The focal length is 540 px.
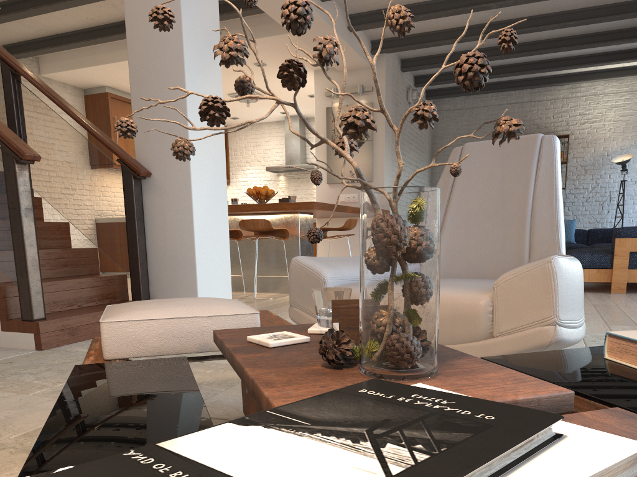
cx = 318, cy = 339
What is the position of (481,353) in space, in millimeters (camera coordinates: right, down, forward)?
(488, 43, 1621)

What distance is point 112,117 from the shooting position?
8.10 meters

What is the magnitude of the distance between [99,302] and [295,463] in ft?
12.1

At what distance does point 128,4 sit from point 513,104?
7812 mm

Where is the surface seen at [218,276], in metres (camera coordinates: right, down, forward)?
(-0.73, -0.46, 3.95)

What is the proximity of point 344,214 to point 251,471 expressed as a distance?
249 inches

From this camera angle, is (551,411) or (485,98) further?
(485,98)

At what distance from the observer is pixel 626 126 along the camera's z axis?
8933 mm

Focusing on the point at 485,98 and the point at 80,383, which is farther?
the point at 485,98

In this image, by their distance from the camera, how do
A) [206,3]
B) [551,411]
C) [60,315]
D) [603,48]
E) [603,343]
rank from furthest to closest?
[603,48], [206,3], [60,315], [603,343], [551,411]

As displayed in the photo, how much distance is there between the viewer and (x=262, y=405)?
76 centimetres

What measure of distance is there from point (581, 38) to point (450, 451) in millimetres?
8245

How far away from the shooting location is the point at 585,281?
537 centimetres

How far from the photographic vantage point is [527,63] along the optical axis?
310 inches

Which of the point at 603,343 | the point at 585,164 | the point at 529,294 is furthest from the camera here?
the point at 585,164

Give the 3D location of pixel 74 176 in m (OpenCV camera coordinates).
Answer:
(-1.74, -1.17, 3.87)

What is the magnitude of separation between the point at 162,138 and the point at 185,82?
0.38 m

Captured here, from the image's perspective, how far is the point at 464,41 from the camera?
259 inches

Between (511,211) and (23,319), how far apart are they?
258cm

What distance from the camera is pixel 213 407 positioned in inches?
76.7

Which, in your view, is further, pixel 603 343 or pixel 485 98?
pixel 485 98

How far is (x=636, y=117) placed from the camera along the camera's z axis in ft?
29.1

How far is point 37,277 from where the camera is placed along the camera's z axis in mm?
2993
